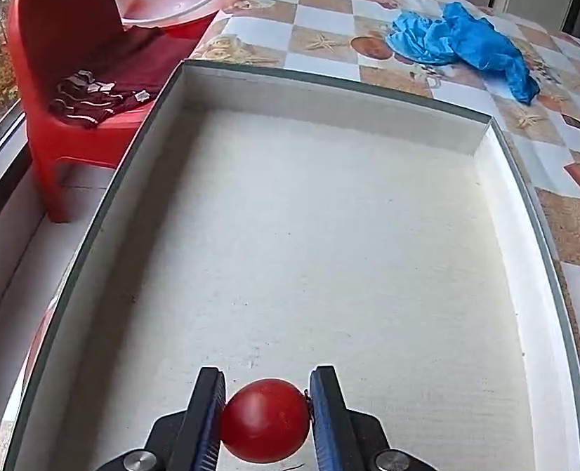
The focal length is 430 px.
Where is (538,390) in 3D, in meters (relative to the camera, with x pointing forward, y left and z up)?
(0.166, -0.115, -0.069)

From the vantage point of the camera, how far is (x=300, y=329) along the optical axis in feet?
0.597

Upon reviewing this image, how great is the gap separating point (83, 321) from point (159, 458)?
105 mm

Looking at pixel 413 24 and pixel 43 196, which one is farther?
pixel 43 196

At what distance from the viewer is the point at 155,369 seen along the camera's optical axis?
0.161 metres

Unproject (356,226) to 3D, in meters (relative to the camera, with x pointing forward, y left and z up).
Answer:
(0.225, -0.035, 0.005)

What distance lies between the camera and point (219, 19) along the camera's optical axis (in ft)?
1.323

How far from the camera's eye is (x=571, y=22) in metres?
1.246

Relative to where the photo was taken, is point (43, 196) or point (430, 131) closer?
point (430, 131)

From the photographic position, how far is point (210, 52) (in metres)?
0.341

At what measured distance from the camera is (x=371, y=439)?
86 mm

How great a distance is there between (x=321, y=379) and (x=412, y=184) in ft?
0.568

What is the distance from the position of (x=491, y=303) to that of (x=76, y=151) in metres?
0.751

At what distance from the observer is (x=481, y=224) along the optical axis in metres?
0.238

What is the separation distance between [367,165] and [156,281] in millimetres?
144

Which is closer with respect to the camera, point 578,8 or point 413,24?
point 413,24

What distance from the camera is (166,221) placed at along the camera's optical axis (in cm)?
21.2

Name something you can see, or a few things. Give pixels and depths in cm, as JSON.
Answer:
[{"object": "red tomato", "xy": [265, 419], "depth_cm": 10.2}, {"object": "white tray", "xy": [334, 239], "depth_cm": 21.8}]
